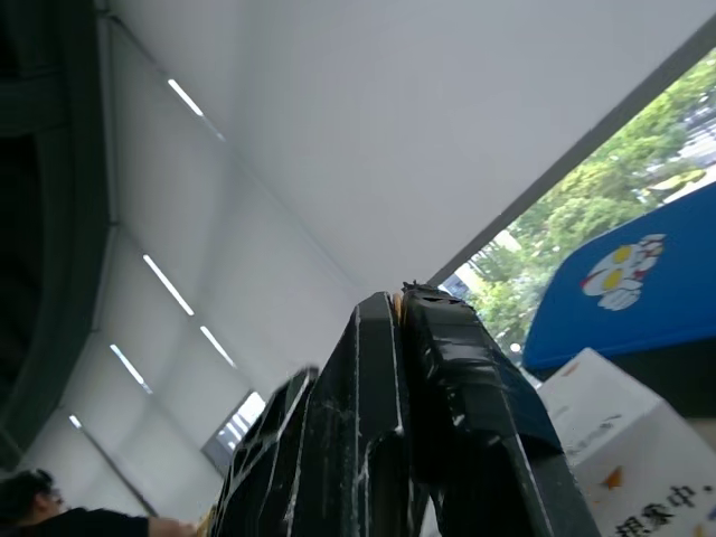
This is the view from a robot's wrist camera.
What distance separates the surface at (610, 470) from the camera? Roughly is fine. 0.21 metres
Quick one: the surface at (606, 303) or the surface at (611, 237), which is farther out from the camera? the surface at (611, 237)
How far is the surface at (305, 422) from where the picture was taken? Roughly is fine. 0.06 metres
